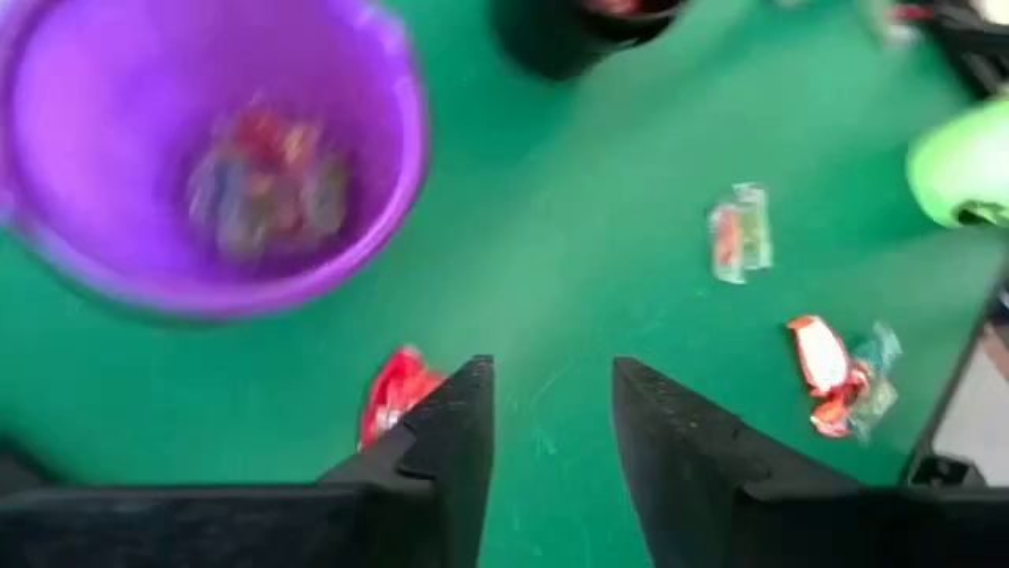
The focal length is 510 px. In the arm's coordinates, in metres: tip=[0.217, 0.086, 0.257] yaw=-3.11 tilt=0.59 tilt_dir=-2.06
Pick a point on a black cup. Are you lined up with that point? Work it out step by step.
Black cup: pixel (558, 33)
Going straight down, the gripper lands at: (408, 371)
Gap right in the image: about 0.085 m
Gap up in the image: about 0.223 m
Image right, in the arm's axes = (cos(yaw), sin(yaw)) = (cos(-3.11), sin(-3.11)) = (-1.000, -0.032)
Image up, in the arm's axes = (-sin(yaw), cos(yaw)) = (0.032, -1.000)
Move = gap right * image right + gap up * image up = 0.085 * (-1.000, -0.032) + 0.223 * (0.032, -1.000) = (-0.078, -0.226) m
Goal = tip + move = (0.217, 0.086) + (-0.078, -0.226) = (0.139, -0.140) m
Distance to move = sqrt((-0.078)^2 + (-0.226)^2) = 0.239 m
Lined up (within 0.02 m)? 0.239 >= 0.02, so no
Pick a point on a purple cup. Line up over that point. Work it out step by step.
Purple cup: pixel (131, 71)
Going straight down, the gripper lands at: (408, 371)
Gap right in the image: about -0.149 m
Gap up in the image: about 0.147 m
Image right, in the arm's axes = (cos(yaw), sin(yaw)) = (cos(-3.11), sin(-3.11)) = (-1.000, -0.032)
Image up, in the arm's axes = (-sin(yaw), cos(yaw)) = (0.032, -1.000)
Move = gap right * image right + gap up * image up = -0.149 * (-1.000, -0.032) + 0.147 * (0.032, -1.000) = (0.154, -0.142) m
Goal = tip + move = (0.217, 0.086) + (0.154, -0.142) = (0.371, -0.056) m
Distance to move = sqrt(0.154^2 + (-0.142)^2) = 0.209 m
Lined up before moving (within 0.02 m)? 0.209 >= 0.02, so no
